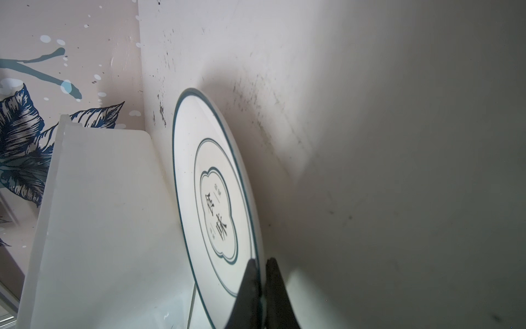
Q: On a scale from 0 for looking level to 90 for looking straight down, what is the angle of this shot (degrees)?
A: ~37°
